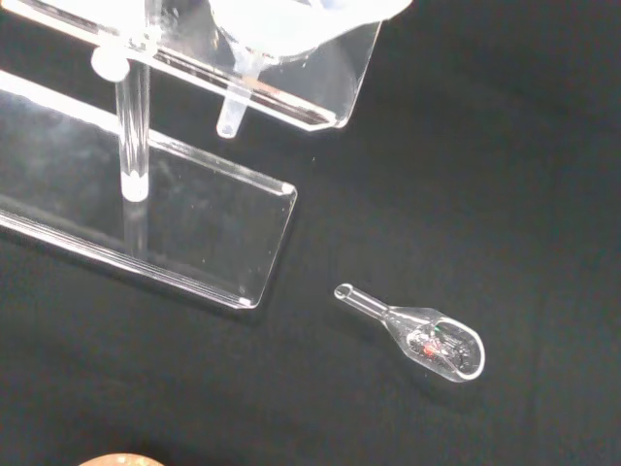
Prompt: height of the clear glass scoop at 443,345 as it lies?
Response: 0.7 in

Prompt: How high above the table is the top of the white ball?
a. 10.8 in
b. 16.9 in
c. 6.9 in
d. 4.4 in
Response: c. 6.9 in

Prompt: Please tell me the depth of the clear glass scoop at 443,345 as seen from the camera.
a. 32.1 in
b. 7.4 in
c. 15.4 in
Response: c. 15.4 in

